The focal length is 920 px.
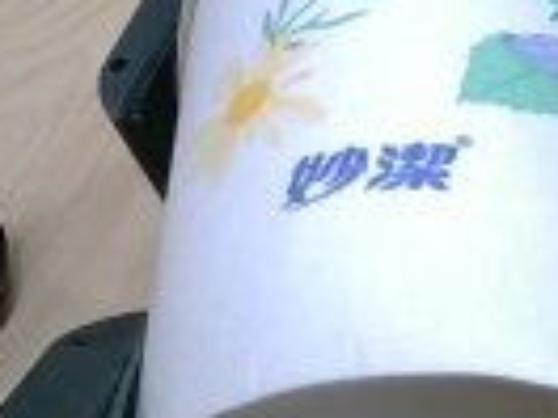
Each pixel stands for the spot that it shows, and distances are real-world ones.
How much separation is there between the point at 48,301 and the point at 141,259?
0.03 metres

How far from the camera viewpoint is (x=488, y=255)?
0.06 meters

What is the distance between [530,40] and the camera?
0.08 m

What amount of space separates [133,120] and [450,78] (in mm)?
73

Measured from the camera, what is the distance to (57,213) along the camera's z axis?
0.995ft

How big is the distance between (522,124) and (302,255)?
0.02m

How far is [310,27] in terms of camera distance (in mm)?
85

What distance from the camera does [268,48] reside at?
0.285 ft

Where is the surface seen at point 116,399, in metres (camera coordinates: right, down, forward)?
(-0.014, 0.016, 0.078)

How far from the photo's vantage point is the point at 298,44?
8.5 cm

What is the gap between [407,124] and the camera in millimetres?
73

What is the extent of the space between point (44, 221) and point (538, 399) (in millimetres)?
258

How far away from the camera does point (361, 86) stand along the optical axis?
0.08 meters

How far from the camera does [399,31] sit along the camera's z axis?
81mm

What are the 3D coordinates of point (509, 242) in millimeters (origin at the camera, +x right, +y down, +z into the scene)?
(16, 2, 65)

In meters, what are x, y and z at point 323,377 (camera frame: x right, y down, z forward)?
(0.003, 0.011, 0.060)
